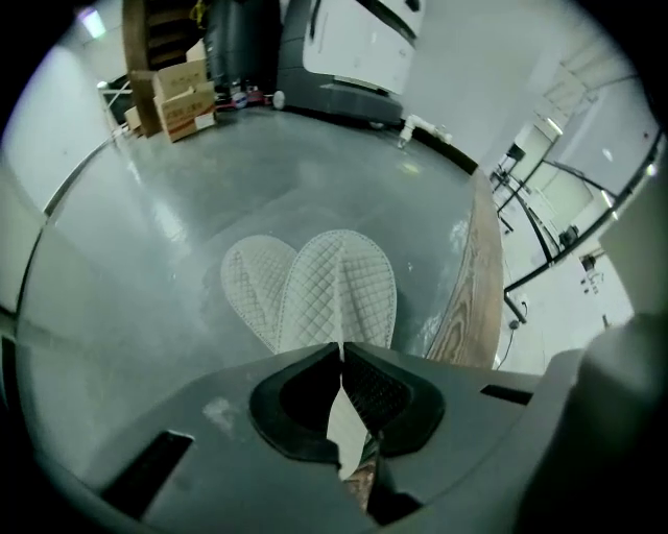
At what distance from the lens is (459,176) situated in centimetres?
59.3

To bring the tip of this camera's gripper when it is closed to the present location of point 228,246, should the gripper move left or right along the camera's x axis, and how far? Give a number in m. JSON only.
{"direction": "left", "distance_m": 0.187}

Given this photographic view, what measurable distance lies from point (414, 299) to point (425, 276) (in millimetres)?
57

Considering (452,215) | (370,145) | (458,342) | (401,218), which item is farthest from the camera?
(370,145)

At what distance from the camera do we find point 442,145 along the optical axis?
83.6cm

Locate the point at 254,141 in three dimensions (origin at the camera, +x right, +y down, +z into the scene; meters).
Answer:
(-0.293, -0.441, 0.429)

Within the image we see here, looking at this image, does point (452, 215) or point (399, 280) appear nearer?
point (399, 280)

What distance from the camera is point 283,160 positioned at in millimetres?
376

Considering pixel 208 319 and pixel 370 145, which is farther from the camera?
pixel 370 145

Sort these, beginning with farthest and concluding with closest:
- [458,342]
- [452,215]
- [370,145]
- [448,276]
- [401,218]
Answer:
[370,145]
[452,215]
[401,218]
[448,276]
[458,342]

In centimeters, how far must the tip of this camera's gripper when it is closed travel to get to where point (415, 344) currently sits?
17.6

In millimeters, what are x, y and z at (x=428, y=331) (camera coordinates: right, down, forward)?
(155, 111, 235)

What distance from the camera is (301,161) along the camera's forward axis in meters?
0.38

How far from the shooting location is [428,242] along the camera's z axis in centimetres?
32.5

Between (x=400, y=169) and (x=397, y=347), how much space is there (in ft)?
1.73

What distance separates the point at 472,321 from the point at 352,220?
1.068 feet

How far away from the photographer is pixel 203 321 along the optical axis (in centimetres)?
16.7

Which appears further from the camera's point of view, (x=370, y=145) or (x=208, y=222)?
(x=370, y=145)

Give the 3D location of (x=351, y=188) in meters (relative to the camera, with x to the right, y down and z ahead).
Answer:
(0.033, -0.188, 0.354)

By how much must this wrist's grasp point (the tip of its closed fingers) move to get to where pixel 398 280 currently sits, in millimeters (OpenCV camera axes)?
(100, -29, 157)

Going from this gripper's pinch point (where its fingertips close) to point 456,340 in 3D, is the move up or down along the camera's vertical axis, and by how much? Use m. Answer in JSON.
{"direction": "down", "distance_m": 0.085}

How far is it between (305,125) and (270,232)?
64.0 cm

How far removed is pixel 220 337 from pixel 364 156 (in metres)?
0.59

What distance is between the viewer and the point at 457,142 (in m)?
0.77

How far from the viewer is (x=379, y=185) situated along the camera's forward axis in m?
0.39

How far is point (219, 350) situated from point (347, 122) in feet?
3.26

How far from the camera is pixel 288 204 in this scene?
29.2cm
